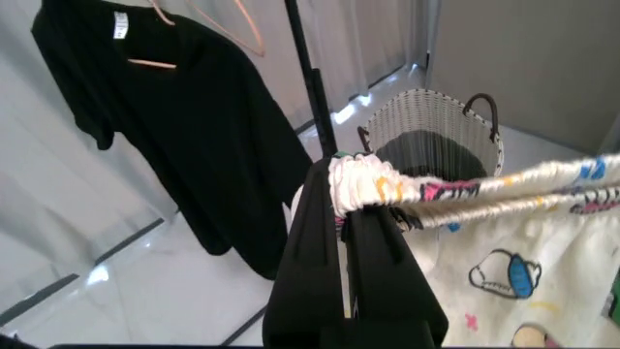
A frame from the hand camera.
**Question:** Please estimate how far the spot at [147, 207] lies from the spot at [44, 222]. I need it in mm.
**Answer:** From the spot at [147, 207] to the spot at [44, 222] it is 367 millimetres.

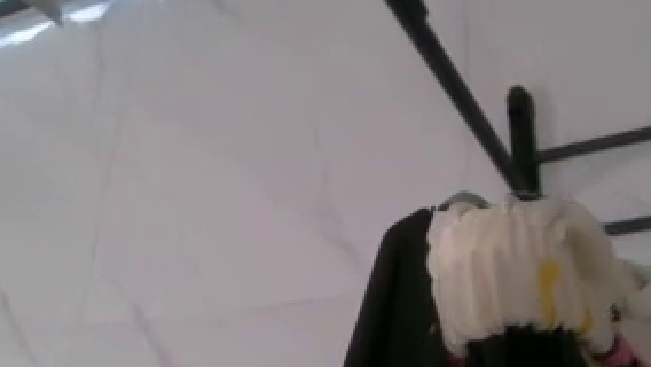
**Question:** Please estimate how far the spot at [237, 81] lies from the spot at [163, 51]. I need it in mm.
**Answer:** From the spot at [237, 81] to the spot at [163, 51] it is 239 millimetres.

